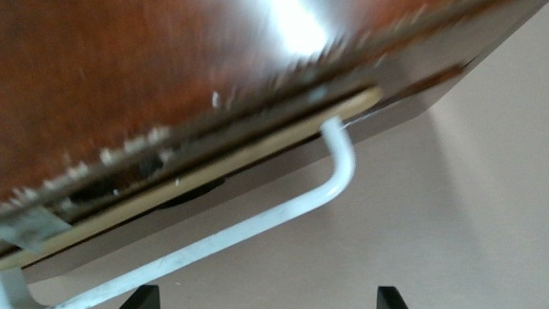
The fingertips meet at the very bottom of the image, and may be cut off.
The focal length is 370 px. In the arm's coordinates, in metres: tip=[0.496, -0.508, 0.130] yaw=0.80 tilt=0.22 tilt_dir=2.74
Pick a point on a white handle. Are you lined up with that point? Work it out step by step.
White handle: at (13, 302)
Going straight down, the gripper lands at: (293, 260)
Error right in the image ≈ -0.105 m
Error up in the image ≈ 0.005 m, after correcting for the viewing angle (in raw pixels, the point is below the landing spot)
Image right, in the arm's axes = (cos(yaw), sin(yaw)) = (cos(0.80), sin(0.80)) = (0.697, 0.717)
Image up, in the arm's axes = (-sin(yaw), cos(yaw)) = (-0.717, 0.697)
Move = error right · image right + error up · image up = -0.105 · (0.697, 0.717) + 0.005 · (-0.717, 0.697) = (-0.077, -0.072) m
Target = tip + move = (0.496, -0.508) + (-0.077, -0.072) = (0.419, -0.580) m
Distance to move = √((-0.077)² + (-0.072)²) = 0.105 m
Lined up (within 0.02 m)? 0.105 ≥ 0.02, so no
